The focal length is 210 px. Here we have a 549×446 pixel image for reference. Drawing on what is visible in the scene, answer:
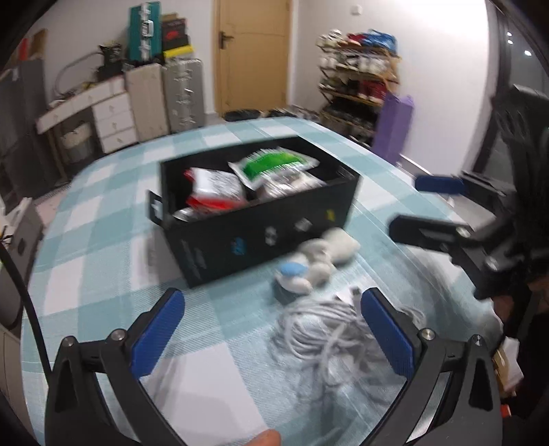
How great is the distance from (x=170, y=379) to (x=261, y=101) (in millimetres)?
2661

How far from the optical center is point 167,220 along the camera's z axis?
0.429ft

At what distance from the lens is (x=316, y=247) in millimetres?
168

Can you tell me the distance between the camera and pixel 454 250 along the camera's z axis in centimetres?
8.1

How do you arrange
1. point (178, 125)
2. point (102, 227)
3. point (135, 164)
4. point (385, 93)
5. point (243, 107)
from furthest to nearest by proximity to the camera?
point (243, 107), point (178, 125), point (385, 93), point (135, 164), point (102, 227)

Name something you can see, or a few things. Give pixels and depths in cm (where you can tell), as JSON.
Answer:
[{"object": "coiled white cable", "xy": [333, 336]}, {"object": "blue ear", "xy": [293, 269], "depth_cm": 15.2}, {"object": "green packet", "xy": [271, 166], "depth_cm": 20.5}, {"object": "black box", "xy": [275, 230], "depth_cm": 17.0}]

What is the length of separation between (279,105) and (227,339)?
9.001ft

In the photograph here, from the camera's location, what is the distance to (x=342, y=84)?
1352mm

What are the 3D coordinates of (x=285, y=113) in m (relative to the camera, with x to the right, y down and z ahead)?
(0.116, -1.130, 1.855)

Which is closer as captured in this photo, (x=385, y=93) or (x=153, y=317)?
(x=153, y=317)

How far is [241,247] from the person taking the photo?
165mm

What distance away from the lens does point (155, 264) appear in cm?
18.7

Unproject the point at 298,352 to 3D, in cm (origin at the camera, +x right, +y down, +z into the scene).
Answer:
(1.8, 9.1, 13.5)

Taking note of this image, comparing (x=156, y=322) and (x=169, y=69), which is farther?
(x=169, y=69)

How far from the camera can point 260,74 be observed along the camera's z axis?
1954 mm

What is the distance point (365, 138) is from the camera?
1423 millimetres

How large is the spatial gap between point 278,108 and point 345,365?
2.760 metres

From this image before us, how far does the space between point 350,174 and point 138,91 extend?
1.835m
